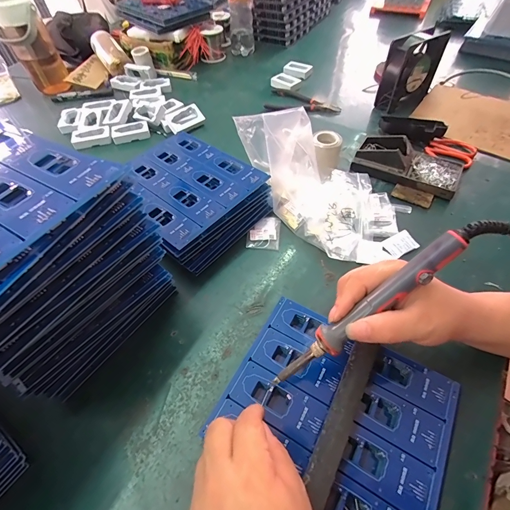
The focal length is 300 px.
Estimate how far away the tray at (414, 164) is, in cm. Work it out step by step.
Endpoints: (357, 149), (460, 180)
Real span ≈ 17.2 cm
Span in pixels = √((460 − 357)² + (180 − 149)²) = 108 px
Depth = focal length × real span ÷ span in pixels = 300 × 17.2 ÷ 108 = 47.8 cm
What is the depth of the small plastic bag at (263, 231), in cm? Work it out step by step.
Endpoints: (247, 234), (280, 234)
Real span ≈ 4.6 cm
Span in pixels = 280 − 247 = 33 px
Depth = focal length × real span ÷ span in pixels = 300 × 4.6 ÷ 33 = 41.8 cm
